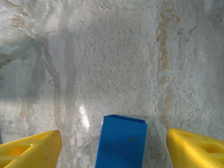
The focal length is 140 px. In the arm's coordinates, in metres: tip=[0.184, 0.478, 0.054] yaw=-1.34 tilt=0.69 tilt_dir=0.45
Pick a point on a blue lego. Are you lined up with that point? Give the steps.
Blue lego: pixel (121, 141)
Spot straight below the gripper: (114, 135)
Error right in the image ≈ 0.004 m
Error up in the image ≈ -0.004 m
Image right, in the arm's axes = (cos(yaw), sin(yaw)) = (cos(-1.34), sin(-1.34)) = (0.229, -0.973)
Image up, in the arm's axes = (-sin(yaw), cos(yaw)) = (0.973, 0.229)
Move = error right · image right + error up · image up = 0.004 · (0.229, -0.973) + (-0.004) · (0.973, 0.229) = (-0.003, -0.005) m
New position = tip + move = (0.184, 0.478) + (-0.003, -0.005) = (0.181, 0.473) m
Distance to move = √((-0.003)² + (-0.005)²) = 0.006 m
Lined up (within 0.02 m)? 0.006 < 0.02, so yes
